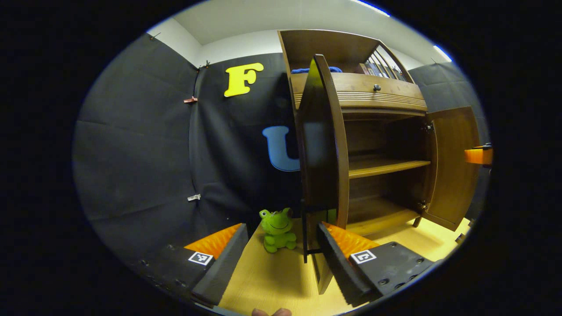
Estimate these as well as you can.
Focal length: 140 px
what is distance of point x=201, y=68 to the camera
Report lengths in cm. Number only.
77.3

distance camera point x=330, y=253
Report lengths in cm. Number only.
8.4

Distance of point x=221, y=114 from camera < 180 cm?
yes

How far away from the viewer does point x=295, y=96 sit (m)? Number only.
0.374

